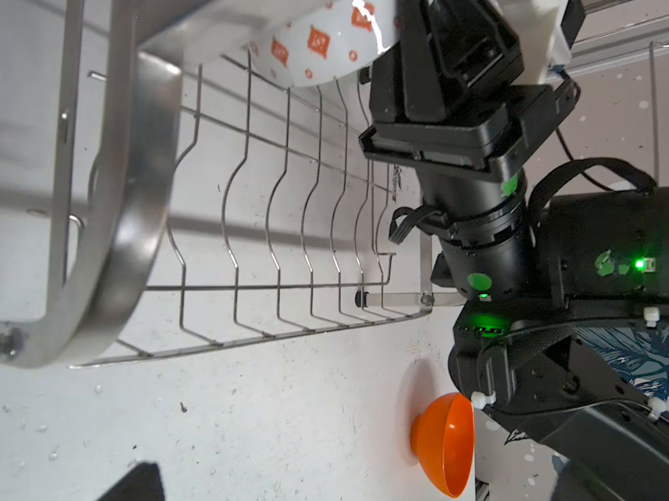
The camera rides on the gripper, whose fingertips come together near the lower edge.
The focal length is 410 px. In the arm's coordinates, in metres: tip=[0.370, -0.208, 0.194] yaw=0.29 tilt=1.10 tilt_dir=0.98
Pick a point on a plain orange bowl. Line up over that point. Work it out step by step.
Plain orange bowl: at (443, 426)
Spot straight below the gripper: (30, 395)
Offset right in the picture ≈ 0.389 m
Offset up in the picture ≈ -0.090 m
Picture right, in the arm's axes = (cos(yaw), sin(yaw)) = (cos(0.29), sin(0.29)) = (0.958, 0.286)
Picture up, in the arm's axes = (-sin(yaw), cos(yaw)) = (-0.286, 0.958)
Move = offset right × picture right + offset up × picture up = 0.389 × (0.958, 0.286) + (-0.090) × (-0.286, 0.958) = (0.398, 0.025) m
New position = tip + move = (0.370, -0.208) + (0.398, 0.025) = (0.768, -0.183) m
Distance to move = √(0.398² + 0.025²) = 0.399 m
Lined up before the move (within 0.02 m)? 0.399 ≥ 0.02, so no
